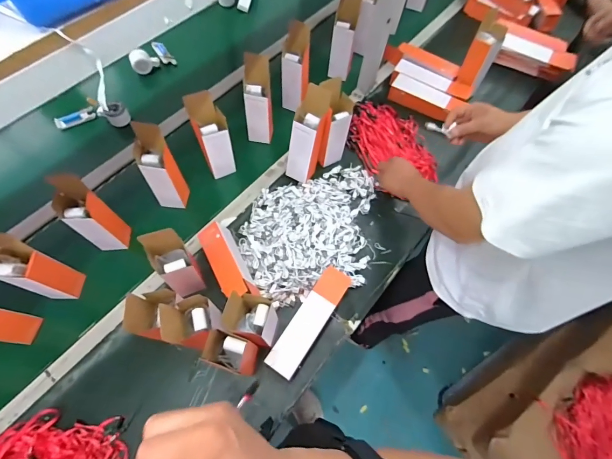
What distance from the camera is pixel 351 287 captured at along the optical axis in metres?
0.82

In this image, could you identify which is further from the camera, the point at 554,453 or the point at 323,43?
the point at 323,43

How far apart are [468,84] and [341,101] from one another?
1.597ft

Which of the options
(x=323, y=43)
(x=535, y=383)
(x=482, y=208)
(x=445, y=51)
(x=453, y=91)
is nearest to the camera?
(x=482, y=208)

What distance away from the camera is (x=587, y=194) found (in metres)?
0.33

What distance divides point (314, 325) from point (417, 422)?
1048 millimetres

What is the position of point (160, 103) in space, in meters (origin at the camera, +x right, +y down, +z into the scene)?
(-0.513, -0.444, 1.171)

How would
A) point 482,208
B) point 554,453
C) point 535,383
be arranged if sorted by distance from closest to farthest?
point 482,208
point 554,453
point 535,383

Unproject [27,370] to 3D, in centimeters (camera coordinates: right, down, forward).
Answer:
(-67.9, 34.5, 80.9)

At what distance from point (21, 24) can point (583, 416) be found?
1.28 m

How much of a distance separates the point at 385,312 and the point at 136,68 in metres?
1.06

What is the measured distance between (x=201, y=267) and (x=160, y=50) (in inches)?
30.43

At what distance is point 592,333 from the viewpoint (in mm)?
1017

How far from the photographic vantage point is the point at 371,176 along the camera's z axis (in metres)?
0.94

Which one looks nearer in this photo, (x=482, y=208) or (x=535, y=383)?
(x=482, y=208)

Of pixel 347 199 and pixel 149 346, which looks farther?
pixel 347 199

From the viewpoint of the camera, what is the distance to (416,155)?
959 mm

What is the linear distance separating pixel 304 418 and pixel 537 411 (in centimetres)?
76.4

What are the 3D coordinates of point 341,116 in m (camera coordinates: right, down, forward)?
(0.086, -0.276, 0.811)

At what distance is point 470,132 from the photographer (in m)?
0.71

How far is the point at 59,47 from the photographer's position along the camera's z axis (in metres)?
0.36

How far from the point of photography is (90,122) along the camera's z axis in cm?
99.4

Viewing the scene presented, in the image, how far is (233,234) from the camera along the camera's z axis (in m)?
0.84
